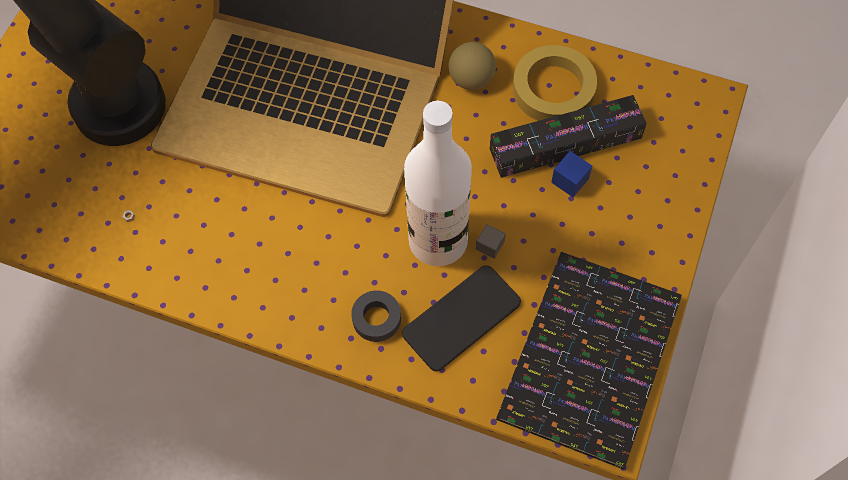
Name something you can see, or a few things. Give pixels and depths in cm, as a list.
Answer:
- book (590, 360): 126.0 cm
- bottle (438, 191): 115.6 cm

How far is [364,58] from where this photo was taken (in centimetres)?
145.4

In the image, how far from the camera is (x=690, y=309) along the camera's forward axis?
2.079 m

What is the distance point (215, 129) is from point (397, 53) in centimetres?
26.8

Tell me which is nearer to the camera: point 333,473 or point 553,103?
point 553,103

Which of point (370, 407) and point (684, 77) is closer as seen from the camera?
point (684, 77)

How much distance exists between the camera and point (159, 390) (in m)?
2.023

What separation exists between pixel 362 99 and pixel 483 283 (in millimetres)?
313

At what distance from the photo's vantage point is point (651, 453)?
1.957 metres

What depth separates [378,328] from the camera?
127.5 centimetres

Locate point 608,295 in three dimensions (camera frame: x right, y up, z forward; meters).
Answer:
(0.228, -0.069, 1.296)

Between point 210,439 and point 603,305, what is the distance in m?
0.976

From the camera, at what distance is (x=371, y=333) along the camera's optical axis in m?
1.272

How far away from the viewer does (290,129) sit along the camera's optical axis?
1406 millimetres

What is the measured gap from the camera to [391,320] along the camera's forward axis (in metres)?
1.279

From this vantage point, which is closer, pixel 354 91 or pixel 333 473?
pixel 354 91

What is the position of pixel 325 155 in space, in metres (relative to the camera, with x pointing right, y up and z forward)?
(-0.130, 0.112, 1.388)

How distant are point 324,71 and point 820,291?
70.3 cm
